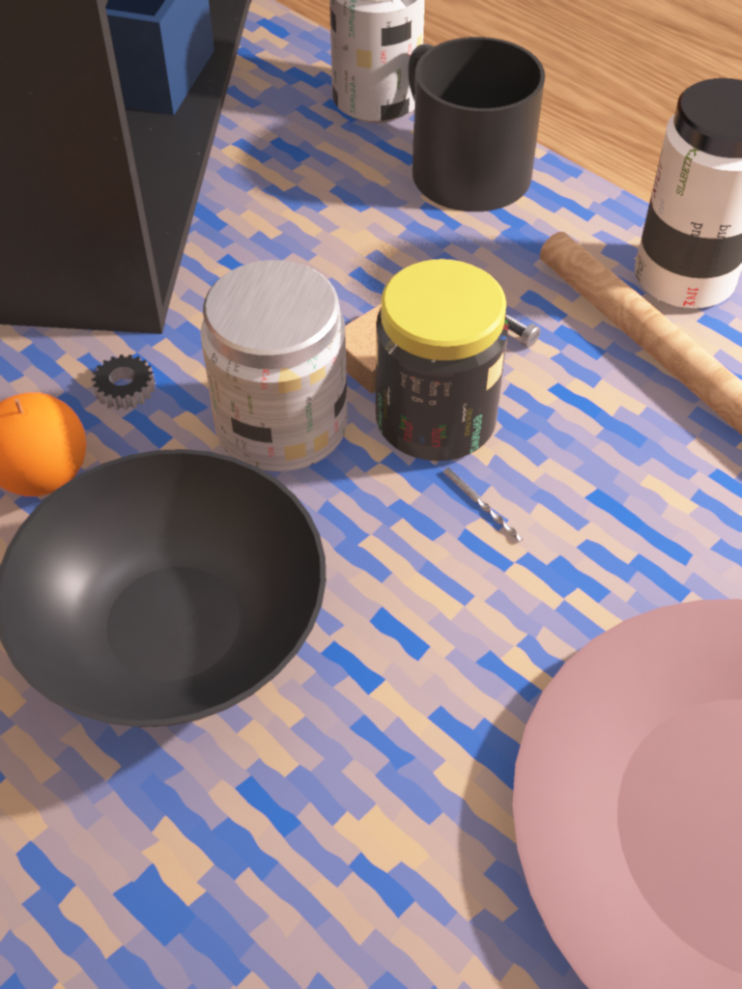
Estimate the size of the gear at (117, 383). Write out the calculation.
Physical span ~ 3.8 cm
Opposite edges: (93, 389), (152, 375)
Span in pixels = sqrt((152 - 93)**2 + (389 - 375)**2) = 61 px
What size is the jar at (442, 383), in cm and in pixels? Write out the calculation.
Physical span ~ 11.8 cm
Opposite edges: (442, 260), (442, 460)
Span in pixels = 460 - 260 = 200 px
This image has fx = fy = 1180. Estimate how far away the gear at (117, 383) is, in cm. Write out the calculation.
Depth = focal length * physical span / span in pixels = 1180 * 3.8 / 61 = 73.5 cm
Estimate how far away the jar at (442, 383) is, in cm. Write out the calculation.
Depth = focal length * physical span / span in pixels = 1180 * 11.8 / 200 = 69.6 cm
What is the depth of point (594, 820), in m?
0.575
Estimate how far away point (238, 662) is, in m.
0.631
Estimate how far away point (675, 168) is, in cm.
72.6
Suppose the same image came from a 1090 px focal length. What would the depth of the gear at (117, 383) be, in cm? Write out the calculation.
Depth = focal length * physical span / span in pixels = 1090 * 3.8 / 61 = 67.9 cm
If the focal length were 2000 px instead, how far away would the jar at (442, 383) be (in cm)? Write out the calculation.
Depth = focal length * physical span / span in pixels = 2000 * 11.8 / 200 = 118.0 cm
